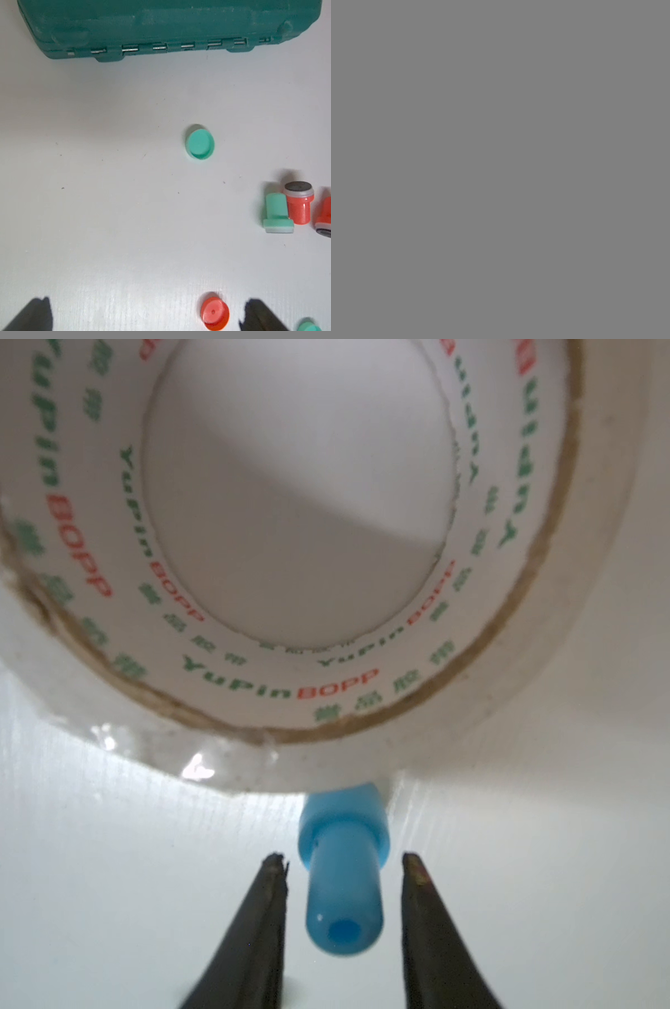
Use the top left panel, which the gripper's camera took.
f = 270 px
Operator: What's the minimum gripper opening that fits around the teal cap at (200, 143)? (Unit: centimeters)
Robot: Roughly 2.8 centimeters.
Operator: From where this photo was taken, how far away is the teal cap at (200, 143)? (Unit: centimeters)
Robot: Estimated at 25.6 centimeters.
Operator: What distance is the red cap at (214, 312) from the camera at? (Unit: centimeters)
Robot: The camera is 25.5 centimeters from the red cap at (214, 312).
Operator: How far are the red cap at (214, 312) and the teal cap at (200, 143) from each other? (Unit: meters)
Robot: About 0.147 meters.
